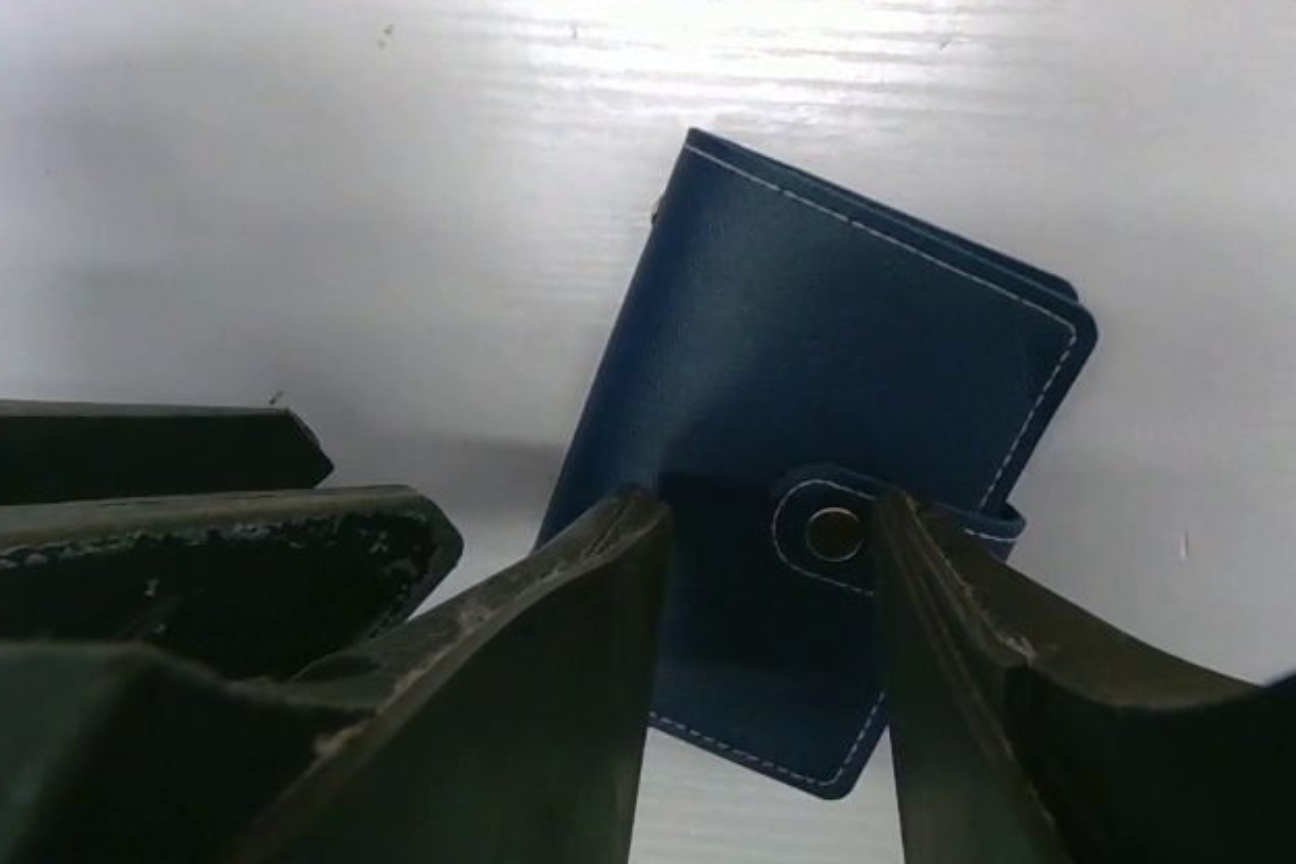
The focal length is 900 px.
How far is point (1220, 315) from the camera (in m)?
0.162
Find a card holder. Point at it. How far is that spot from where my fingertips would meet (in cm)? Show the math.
Where the fingertips would meet: at (768, 512), depth: about 14.9 cm
Card holder: at (842, 359), depth: about 15.7 cm
Forward = object depth - fingertip depth = 15.7 - 14.9 = 0.8 cm
Right of the fingertips: about 1.3 cm
Down from the fingertips: about -2.6 cm
Total distance = sqrt(forward^2 + right^2 + down^2) = sqrt(0.8^2 + 1.3^2 + (-2.6)^2) = 3.0 cm
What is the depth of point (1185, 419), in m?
0.167
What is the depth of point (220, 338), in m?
0.186
